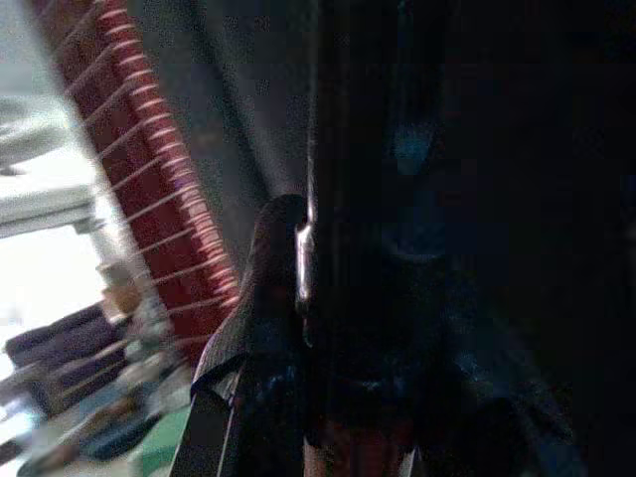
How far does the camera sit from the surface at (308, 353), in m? about 0.063 meters
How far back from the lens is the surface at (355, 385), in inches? about 2.4 inches
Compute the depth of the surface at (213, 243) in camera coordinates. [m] about 0.488 meters
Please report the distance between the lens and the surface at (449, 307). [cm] about 6.0 centimeters
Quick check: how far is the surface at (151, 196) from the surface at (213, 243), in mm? about 114 millimeters
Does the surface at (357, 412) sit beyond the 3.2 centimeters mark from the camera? yes
